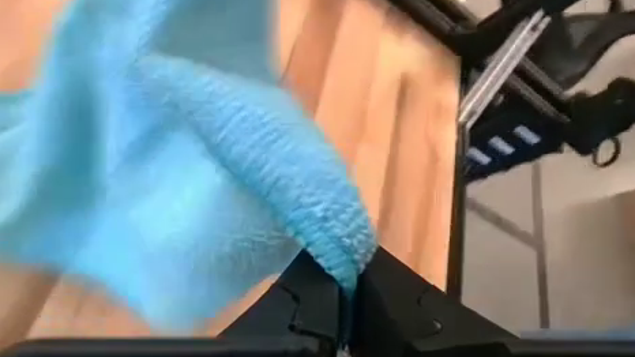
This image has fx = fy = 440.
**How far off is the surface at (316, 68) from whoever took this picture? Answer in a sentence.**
The z-distance from the camera to the surface at (316, 68) is 42.8 cm.

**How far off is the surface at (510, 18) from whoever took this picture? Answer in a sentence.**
The z-distance from the camera to the surface at (510, 18) is 51.8 cm.

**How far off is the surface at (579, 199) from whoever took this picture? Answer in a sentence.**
The z-distance from the camera to the surface at (579, 199) is 253.9 cm.

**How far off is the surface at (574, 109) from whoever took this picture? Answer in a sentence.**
The z-distance from the camera to the surface at (574, 109) is 65.9 cm.

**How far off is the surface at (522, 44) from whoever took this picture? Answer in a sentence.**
The z-distance from the camera to the surface at (522, 44) is 51.5 cm.

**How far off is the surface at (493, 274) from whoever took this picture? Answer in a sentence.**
The z-distance from the camera to the surface at (493, 274) is 186.7 cm.

